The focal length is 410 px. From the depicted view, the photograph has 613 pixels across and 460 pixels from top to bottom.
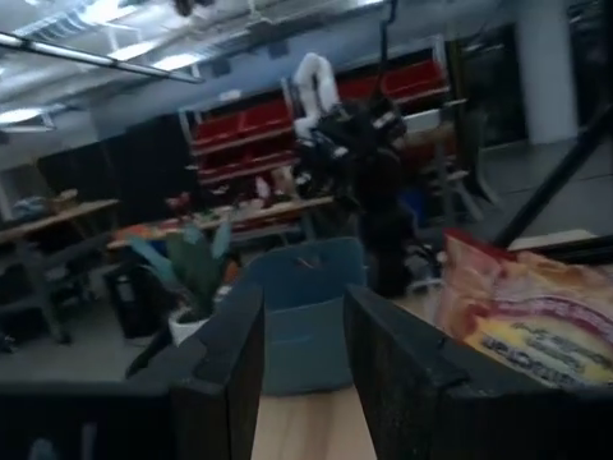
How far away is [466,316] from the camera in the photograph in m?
0.41

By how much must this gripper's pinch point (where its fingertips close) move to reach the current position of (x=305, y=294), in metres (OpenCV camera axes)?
(-0.004, 0.094, 0.627)

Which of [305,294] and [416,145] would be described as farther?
[416,145]

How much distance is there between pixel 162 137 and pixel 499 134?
12.372 ft

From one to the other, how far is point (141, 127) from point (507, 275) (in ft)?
15.72

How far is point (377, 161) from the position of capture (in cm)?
59.1

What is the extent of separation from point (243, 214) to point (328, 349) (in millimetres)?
2730

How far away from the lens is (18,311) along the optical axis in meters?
3.51

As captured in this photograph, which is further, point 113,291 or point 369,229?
point 113,291

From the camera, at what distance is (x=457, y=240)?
1.501 ft

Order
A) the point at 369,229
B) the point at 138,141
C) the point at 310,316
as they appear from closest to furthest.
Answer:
the point at 310,316 < the point at 369,229 < the point at 138,141

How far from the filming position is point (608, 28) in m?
0.61

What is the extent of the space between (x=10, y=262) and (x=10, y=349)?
2.573 ft

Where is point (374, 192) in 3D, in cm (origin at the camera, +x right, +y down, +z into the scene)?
(10.4, -5.8, 65.0)

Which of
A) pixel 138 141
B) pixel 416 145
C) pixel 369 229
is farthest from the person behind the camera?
pixel 138 141

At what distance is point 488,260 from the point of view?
16.76 inches

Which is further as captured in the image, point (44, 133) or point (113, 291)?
point (44, 133)

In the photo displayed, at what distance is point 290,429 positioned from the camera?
1.474ft

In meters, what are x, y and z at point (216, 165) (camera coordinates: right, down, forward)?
(-0.839, -0.599, 3.795)

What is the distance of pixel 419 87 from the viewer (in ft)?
13.85

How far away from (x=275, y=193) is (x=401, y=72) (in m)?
1.99

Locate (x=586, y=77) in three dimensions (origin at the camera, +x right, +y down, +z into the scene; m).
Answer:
(2.995, -1.637, 4.658)

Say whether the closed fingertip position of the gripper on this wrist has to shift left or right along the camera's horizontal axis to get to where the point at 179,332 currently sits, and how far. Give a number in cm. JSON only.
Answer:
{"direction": "left", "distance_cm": 19.8}

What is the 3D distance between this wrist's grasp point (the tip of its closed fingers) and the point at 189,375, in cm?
5.4

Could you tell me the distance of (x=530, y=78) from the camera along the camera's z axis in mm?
4687

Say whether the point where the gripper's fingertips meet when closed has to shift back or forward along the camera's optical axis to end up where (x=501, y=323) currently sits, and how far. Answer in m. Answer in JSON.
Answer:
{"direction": "forward", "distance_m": 0.246}

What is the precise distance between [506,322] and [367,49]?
4.96 meters
